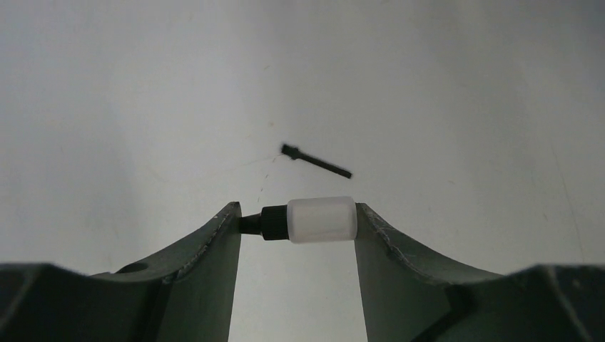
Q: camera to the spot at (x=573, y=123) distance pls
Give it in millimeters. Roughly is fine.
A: 339
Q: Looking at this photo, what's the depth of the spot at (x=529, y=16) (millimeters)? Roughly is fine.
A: 343
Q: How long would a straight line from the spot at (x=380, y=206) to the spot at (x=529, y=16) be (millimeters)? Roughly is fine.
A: 274
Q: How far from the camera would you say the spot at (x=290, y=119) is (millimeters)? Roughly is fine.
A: 334
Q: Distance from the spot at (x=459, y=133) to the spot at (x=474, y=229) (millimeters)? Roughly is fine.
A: 106
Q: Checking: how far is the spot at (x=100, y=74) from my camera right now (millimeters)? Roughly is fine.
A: 333
